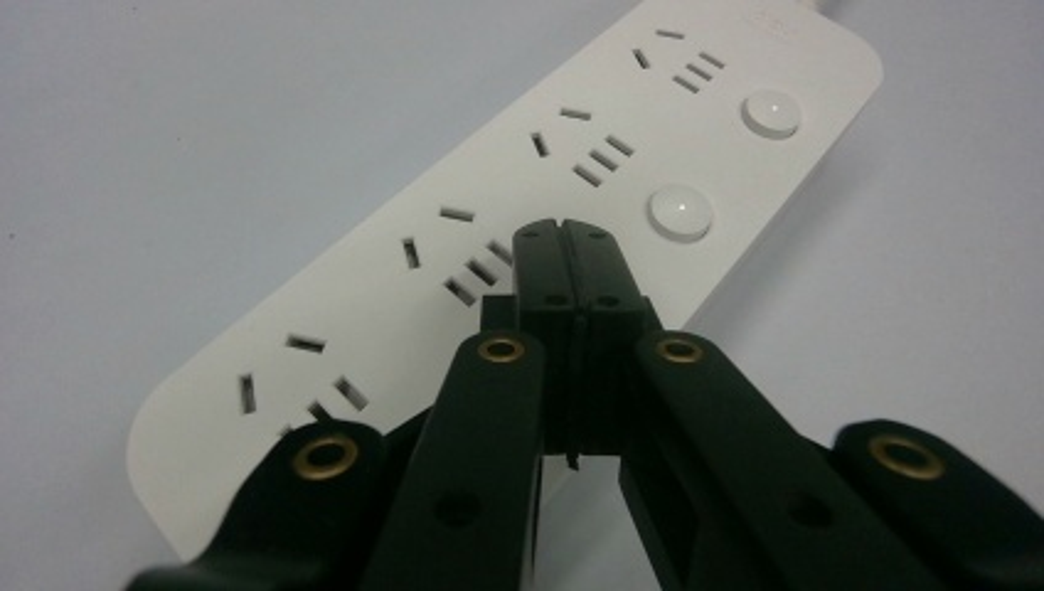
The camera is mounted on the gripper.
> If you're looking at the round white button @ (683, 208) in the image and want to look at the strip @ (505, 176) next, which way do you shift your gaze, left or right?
left
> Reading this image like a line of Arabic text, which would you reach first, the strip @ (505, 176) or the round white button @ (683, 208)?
the round white button
